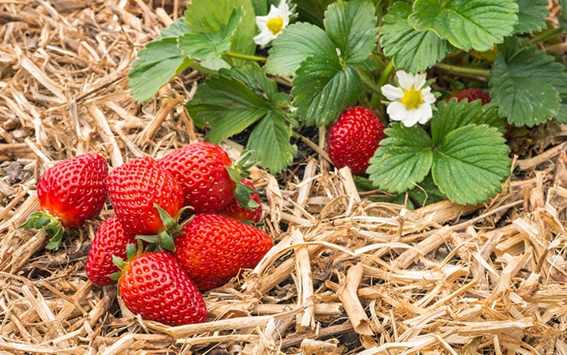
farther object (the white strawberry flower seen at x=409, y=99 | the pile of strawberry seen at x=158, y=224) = The white strawberry flower
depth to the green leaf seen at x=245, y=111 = 0.54 m
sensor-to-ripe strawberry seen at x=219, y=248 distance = 0.44 m
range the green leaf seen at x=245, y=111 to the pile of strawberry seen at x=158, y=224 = 0.13 m
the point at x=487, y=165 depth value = 0.50 m
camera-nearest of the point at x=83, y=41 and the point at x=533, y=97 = The point at x=533, y=97
